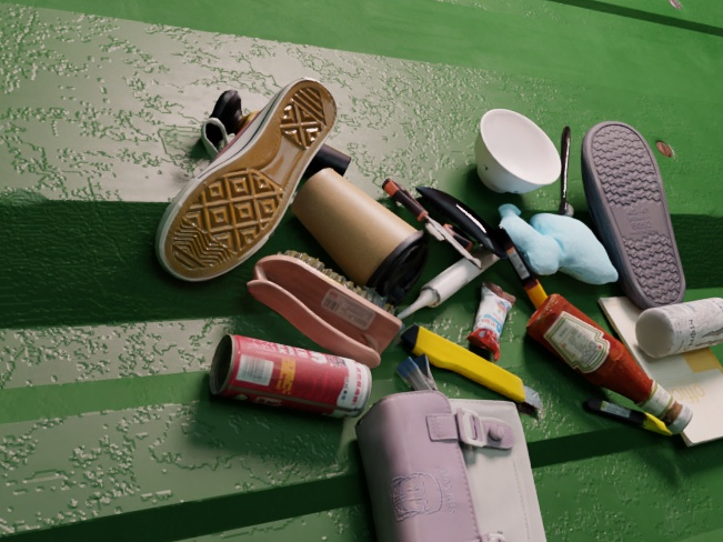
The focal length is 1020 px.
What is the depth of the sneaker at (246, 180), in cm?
98.0
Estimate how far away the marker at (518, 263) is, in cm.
116.0
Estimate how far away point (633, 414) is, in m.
1.129
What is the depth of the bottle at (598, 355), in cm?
112.9
